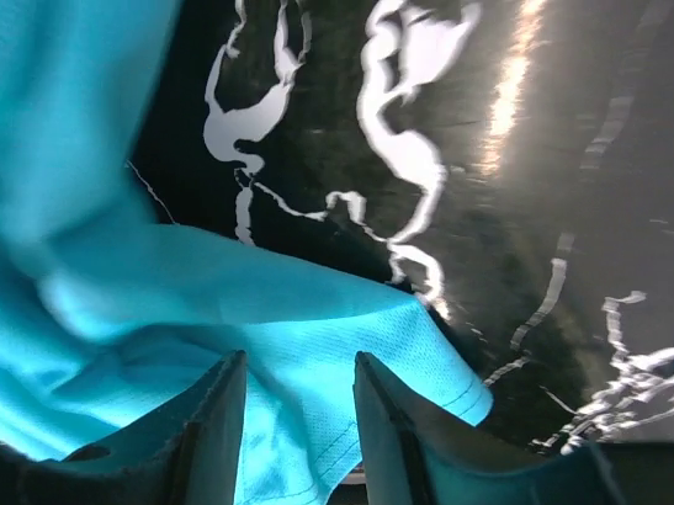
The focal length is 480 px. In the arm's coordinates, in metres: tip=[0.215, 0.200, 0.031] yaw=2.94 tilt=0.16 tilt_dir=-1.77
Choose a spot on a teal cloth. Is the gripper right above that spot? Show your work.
Teal cloth: pixel (60, 313)
Where the gripper would land: (297, 337)
Gap right in the picture ≈ -0.064 m
Gap up in the picture ≈ 0.024 m
Picture right, in the arm's axes = (cos(yaw), sin(yaw)) = (cos(2.94), sin(2.94)) = (-0.980, 0.200)
Picture up, in the arm's axes = (-sin(yaw), cos(yaw)) = (-0.200, -0.980)
Move = gap right × picture right + gap up × picture up = -0.064 × (-0.980, 0.200) + 0.024 × (-0.200, -0.980) = (0.058, -0.036) m
New position = tip + move = (0.215, 0.200) + (0.058, -0.036) = (0.273, 0.164) m
Length of the move = √(0.058² + (-0.036)²) = 0.068 m
Lined up (within 0.02 m)? 0.068 ≥ 0.02, so no
